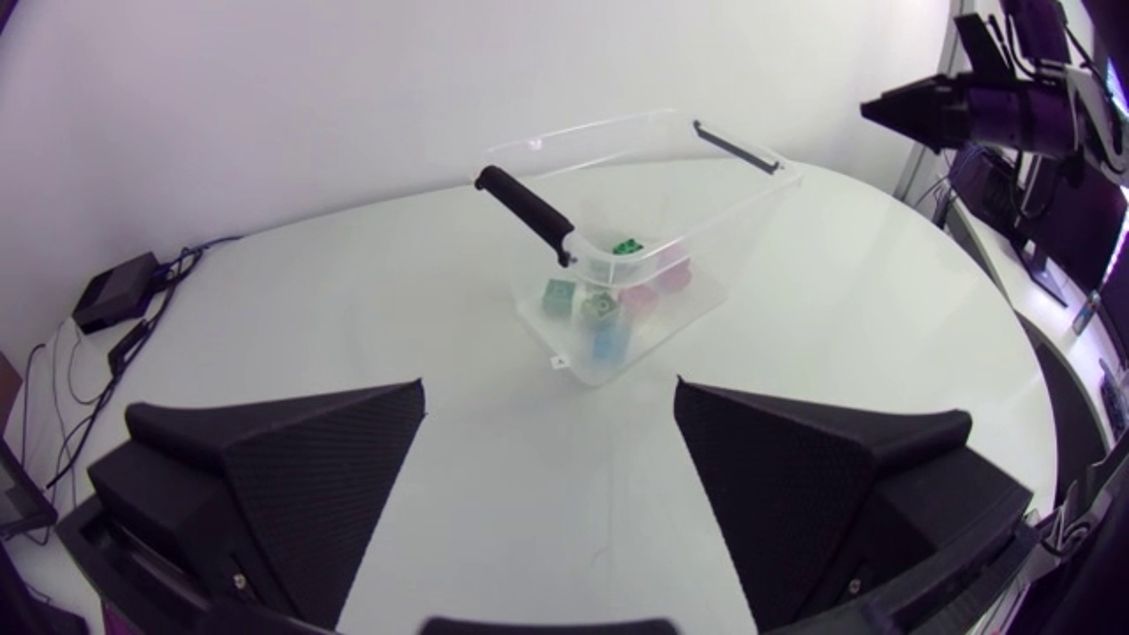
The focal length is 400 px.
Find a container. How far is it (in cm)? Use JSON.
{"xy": [644, 193], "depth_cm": 47.1}
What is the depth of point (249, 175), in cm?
50.0
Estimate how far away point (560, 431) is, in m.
0.33
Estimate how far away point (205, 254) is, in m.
0.52
